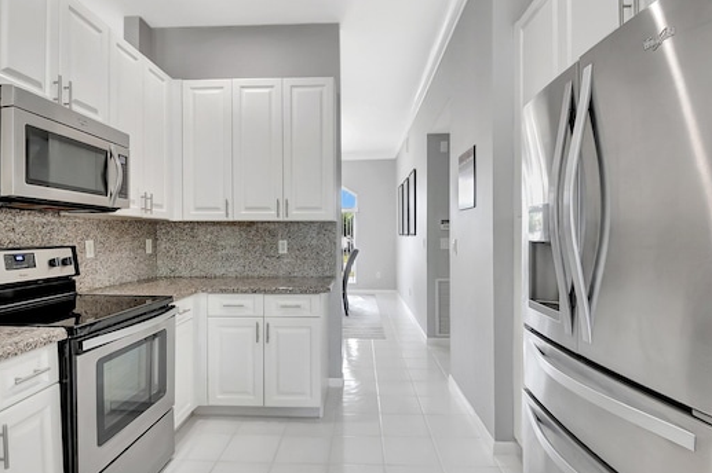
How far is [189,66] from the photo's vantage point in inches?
133

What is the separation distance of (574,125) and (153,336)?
2032 millimetres

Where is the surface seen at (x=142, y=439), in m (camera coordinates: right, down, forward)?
(-1.02, 0.97, 2.00)

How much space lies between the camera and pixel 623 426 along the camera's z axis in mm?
1066

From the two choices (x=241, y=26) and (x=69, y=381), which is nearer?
(x=69, y=381)

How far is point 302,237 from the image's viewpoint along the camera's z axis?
3.38m

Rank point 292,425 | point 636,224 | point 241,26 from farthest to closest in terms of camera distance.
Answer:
point 241,26, point 292,425, point 636,224

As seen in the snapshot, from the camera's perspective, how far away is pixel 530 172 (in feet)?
5.25

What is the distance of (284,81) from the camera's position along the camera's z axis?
3088 mm

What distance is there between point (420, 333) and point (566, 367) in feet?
13.7

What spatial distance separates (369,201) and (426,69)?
4744 mm

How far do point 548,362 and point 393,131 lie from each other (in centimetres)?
599

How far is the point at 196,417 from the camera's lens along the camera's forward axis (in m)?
2.87

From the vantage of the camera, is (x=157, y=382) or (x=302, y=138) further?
(x=302, y=138)

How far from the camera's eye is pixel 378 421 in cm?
286

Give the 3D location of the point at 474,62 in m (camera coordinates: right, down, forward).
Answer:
(0.76, -1.12, 2.77)

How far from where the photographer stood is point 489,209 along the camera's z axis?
247cm

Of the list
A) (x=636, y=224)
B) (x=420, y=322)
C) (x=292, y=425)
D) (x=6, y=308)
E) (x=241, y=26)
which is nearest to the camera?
(x=636, y=224)

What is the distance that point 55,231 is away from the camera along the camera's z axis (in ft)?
7.45

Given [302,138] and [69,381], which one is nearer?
[69,381]

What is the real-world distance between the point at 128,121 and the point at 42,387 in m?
1.65

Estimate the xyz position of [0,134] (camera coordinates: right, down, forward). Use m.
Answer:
(-1.32, -0.38, 1.54)

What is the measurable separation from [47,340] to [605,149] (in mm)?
1830
